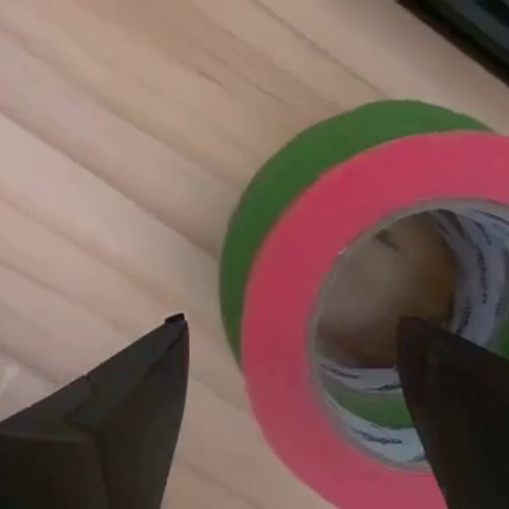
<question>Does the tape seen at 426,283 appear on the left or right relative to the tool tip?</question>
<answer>I'm going with right.</answer>
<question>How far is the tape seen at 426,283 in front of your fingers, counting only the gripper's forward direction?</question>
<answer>About 93mm.</answer>
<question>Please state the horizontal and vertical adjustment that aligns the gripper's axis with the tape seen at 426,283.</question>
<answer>It's 66mm right and 28mm down in the gripper's frame.</answer>
